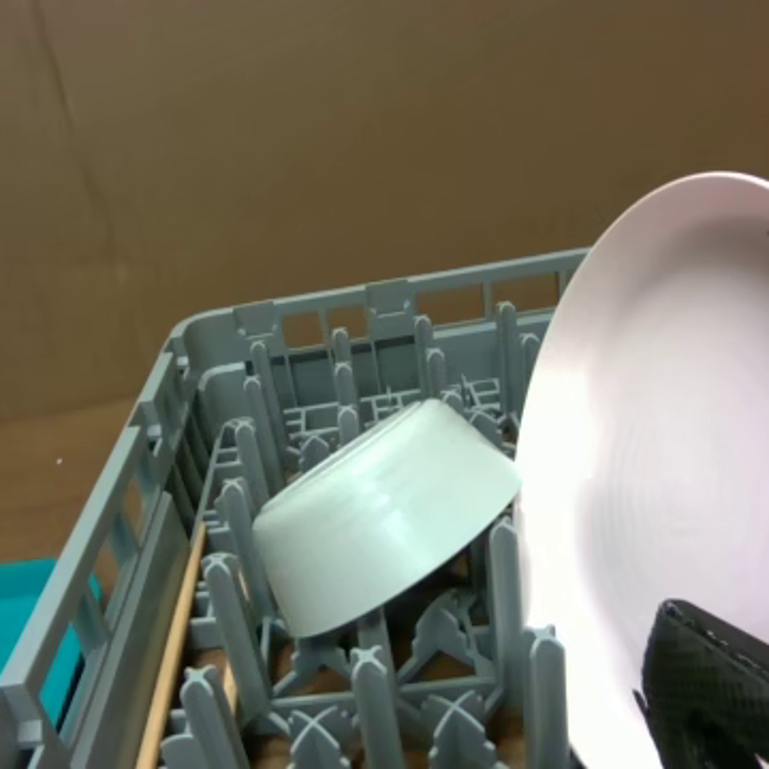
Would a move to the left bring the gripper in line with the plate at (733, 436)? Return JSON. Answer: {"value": false}
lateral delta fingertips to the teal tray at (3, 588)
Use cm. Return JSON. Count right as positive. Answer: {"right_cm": -18.0}
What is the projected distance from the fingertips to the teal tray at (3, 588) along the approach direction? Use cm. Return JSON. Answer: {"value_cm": 24.0}
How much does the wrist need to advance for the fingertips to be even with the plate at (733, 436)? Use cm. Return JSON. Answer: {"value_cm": 10.9}
